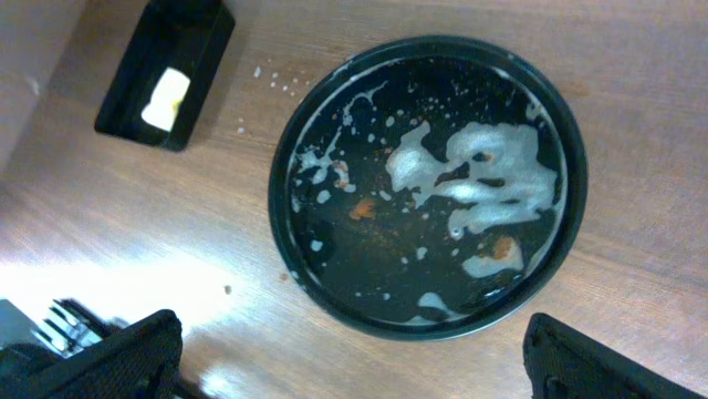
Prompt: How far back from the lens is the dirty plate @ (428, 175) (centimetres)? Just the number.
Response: 42.3

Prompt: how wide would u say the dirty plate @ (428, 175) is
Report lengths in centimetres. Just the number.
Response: 35.9

